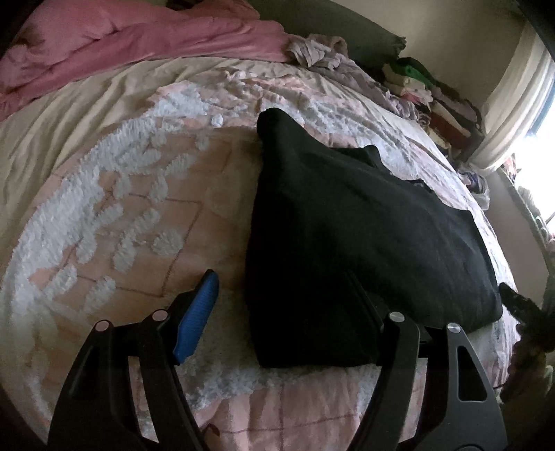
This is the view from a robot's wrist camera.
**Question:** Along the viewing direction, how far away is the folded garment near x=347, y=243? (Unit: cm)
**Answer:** 12.7 centimetres

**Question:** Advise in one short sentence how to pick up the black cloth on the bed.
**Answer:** Pinch a raised fold or an edge of the black fabric and lift it gently, without catching the bedding underneath.

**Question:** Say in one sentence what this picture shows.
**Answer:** A black piece of fabric lies spread on a bed with patterned bedding, with a pink cover and a pile of folded cloth behind it and black gripper parts in the foreground.

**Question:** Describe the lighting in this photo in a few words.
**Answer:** Soft daylight, bright at the right edge.

